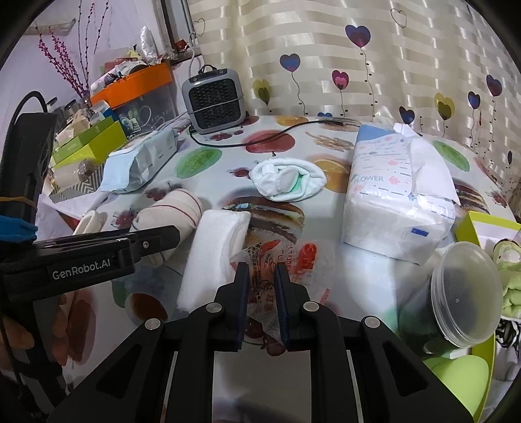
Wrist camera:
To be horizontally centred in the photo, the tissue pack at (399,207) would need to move left.
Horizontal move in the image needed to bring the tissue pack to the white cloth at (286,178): left.
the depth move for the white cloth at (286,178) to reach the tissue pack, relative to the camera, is closer
